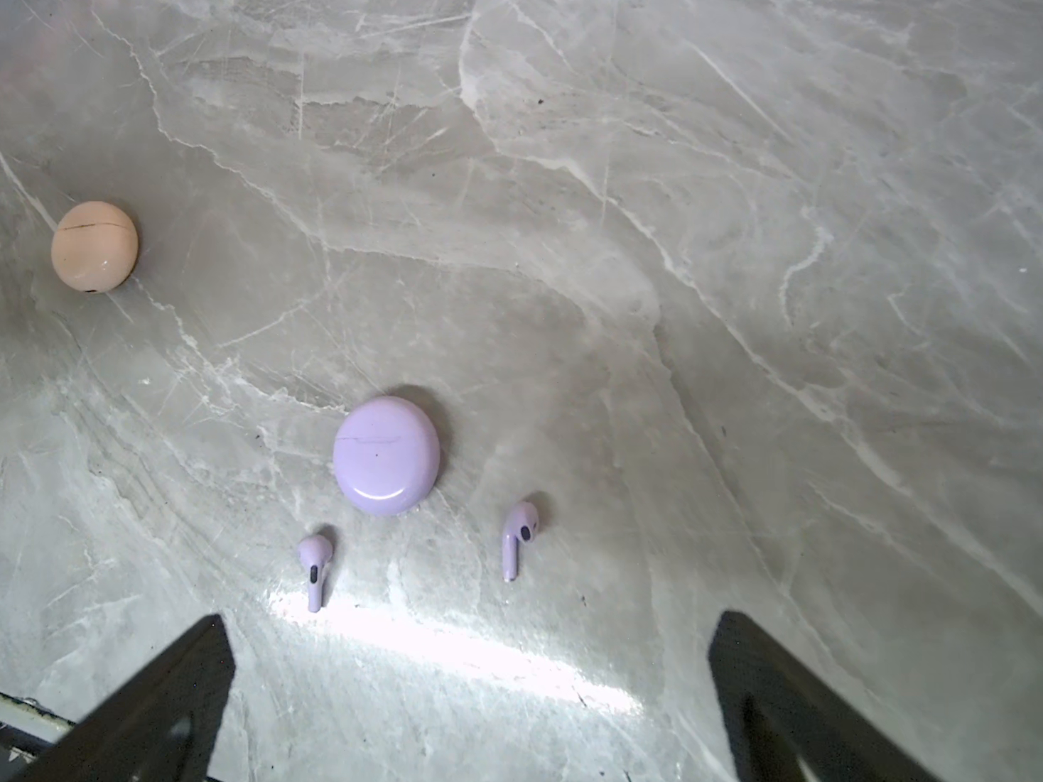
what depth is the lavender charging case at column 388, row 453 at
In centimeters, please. It's 21 cm away.
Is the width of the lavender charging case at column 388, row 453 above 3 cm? yep
